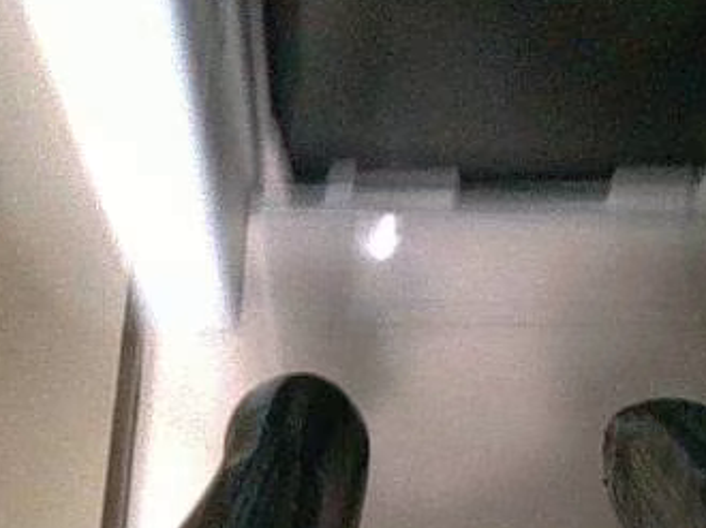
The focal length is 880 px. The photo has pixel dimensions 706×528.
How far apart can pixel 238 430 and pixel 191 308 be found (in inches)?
29.08

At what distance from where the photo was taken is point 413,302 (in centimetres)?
83.9

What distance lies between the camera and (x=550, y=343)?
81.4cm

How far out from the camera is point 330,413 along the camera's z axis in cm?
8.8

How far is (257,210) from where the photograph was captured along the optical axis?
0.875 metres

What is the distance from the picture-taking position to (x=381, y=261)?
0.859 metres

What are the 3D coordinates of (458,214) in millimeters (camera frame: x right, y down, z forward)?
(106, -48, 871)

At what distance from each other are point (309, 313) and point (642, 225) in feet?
1.120

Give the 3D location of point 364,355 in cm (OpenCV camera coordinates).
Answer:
(1.2, 8.7, 81.5)

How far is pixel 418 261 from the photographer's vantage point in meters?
0.856

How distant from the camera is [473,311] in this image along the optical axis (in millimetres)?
831

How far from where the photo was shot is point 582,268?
2.768ft

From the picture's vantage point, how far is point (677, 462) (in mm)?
79

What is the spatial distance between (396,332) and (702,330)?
0.964 ft

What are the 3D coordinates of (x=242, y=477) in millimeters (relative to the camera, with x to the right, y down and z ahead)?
(-9, 19, 75)
